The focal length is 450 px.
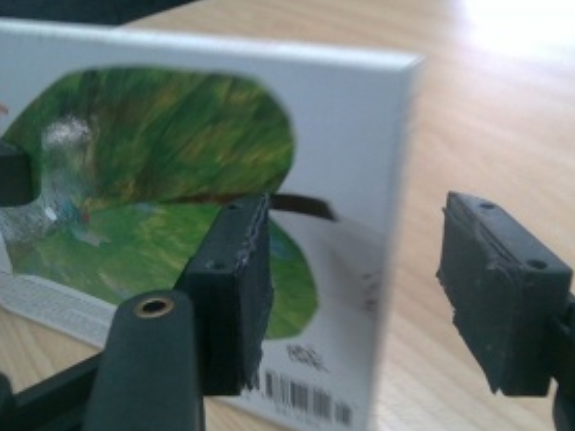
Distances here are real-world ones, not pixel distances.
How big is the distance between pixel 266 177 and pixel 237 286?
0.183 feet

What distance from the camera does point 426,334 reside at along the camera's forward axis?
0.184 metres

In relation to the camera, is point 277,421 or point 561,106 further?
point 561,106

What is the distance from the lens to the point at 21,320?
0.707 ft

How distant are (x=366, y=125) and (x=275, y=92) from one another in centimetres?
2.4

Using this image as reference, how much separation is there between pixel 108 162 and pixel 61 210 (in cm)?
3.6

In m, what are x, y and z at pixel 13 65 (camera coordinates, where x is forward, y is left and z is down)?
(0.147, 0.086, -0.048)

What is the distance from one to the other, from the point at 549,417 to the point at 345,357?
8.2 cm

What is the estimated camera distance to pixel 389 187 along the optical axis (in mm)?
107

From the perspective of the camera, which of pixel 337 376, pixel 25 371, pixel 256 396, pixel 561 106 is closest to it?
pixel 337 376

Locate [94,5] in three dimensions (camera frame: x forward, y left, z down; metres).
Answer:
(1.060, 0.445, -0.489)

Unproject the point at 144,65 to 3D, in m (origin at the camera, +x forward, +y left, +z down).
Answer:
(0.123, 0.038, -0.041)

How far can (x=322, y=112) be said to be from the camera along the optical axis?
0.347ft

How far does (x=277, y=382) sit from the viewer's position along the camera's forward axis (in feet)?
0.508

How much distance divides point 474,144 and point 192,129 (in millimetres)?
209

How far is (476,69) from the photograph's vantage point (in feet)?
1.136

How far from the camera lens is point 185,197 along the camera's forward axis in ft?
0.452

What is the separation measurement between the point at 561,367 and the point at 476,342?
0.63 inches

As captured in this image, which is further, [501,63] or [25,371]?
[501,63]

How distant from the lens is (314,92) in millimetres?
104

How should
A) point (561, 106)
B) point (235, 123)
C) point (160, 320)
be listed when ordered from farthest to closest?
point (561, 106), point (235, 123), point (160, 320)

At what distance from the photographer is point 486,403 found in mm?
161

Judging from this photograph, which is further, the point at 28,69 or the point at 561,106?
the point at 561,106
